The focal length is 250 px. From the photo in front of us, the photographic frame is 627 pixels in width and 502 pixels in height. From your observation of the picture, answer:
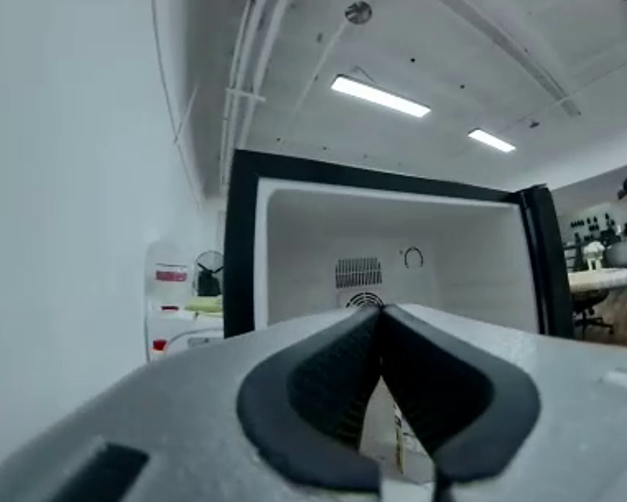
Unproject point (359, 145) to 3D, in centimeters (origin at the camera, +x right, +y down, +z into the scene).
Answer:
(91.7, -221.0, 486.2)

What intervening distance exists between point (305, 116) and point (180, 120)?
264.3 centimetres

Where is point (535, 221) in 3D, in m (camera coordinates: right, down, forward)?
(0.331, -0.027, 0.282)

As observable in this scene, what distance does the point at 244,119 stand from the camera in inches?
104.44

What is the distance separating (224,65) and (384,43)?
200.0cm

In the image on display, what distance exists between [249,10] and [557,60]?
3.682m

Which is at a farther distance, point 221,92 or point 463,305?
point 221,92

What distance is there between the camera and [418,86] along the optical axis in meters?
2.873

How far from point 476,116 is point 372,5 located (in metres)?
2.862

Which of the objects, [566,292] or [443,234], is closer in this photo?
[566,292]

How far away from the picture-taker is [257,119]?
4124mm

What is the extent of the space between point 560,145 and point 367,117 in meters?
4.080

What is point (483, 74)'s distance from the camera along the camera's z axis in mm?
2353

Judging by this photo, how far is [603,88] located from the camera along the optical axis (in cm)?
159.0

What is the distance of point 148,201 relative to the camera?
4.949 feet

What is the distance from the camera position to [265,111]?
386.9cm

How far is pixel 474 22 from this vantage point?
144.0 cm

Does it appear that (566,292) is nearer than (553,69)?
Yes

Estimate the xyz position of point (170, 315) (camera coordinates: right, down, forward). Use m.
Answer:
(-0.867, 0.410, 1.523)

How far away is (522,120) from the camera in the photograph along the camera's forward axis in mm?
3129

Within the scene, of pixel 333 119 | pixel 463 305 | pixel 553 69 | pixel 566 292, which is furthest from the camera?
pixel 333 119

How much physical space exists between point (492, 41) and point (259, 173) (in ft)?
10.625

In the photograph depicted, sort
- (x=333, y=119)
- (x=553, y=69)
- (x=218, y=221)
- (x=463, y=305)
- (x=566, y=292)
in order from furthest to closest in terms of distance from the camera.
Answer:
(x=218, y=221)
(x=333, y=119)
(x=553, y=69)
(x=463, y=305)
(x=566, y=292)
